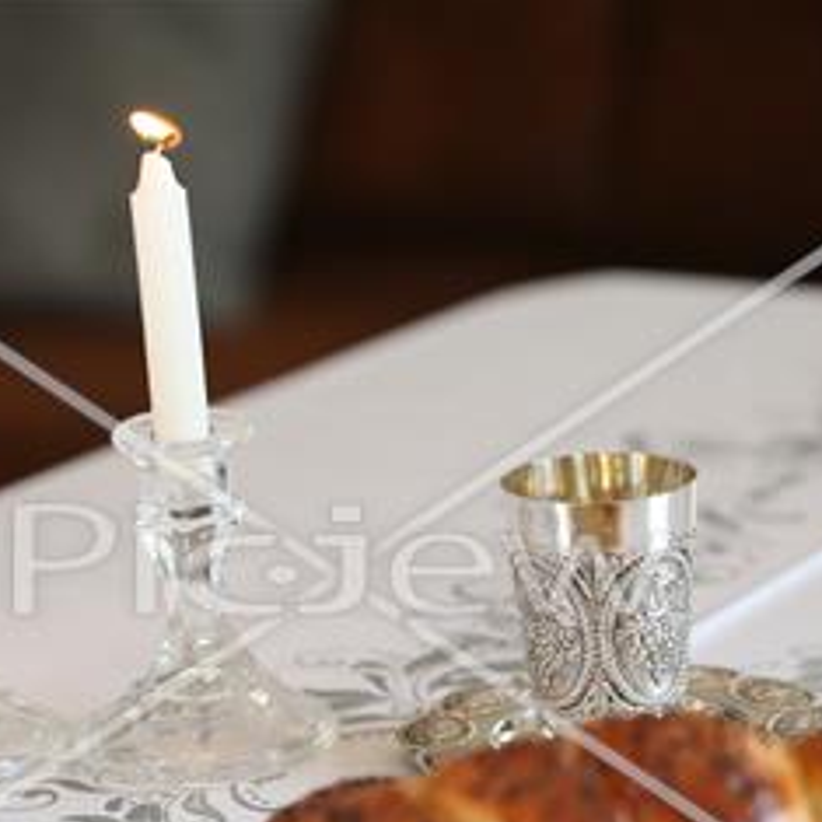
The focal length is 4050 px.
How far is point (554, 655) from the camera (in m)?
1.23
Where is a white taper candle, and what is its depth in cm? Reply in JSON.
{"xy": [169, 299], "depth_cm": 122.9}
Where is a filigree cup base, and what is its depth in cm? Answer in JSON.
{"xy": [529, 722], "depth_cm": 124.8}
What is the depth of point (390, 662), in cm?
135.1
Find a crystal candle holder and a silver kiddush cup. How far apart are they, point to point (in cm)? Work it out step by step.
Crystal candle holder: at (197, 641), depth ~ 128.5 cm
Silver kiddush cup: at (603, 578), depth ~ 122.0 cm
Difference in the image plane ~ 12.6 cm
Depth difference = 128.5 - 122.0 = 6.5 cm
Straight-line distance = sqrt(difference in the image plane**2 + depth difference**2) = sqrt(12.6**2 + 6.5**2) = 14.2 cm
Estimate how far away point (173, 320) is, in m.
1.23
